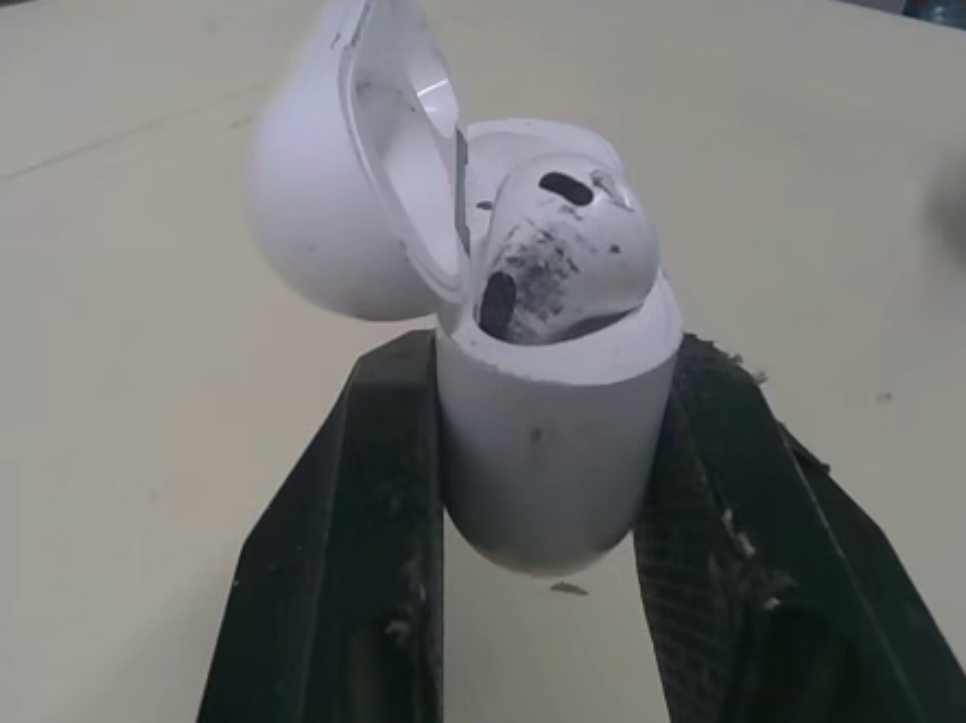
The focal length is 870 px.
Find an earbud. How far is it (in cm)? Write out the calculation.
Location: (571, 258)
Opposite edges: (486, 242), (659, 263)
Size in pixels = √((659 − 486)² + (263 − 242)²) = 174 px
Real size ≈ 1.4 cm
Depth = focal length × real size / size in pixels = 870 × 1.4 / 174 = 7.0 cm
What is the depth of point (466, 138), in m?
0.078
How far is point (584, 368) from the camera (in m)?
0.065
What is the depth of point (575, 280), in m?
0.065
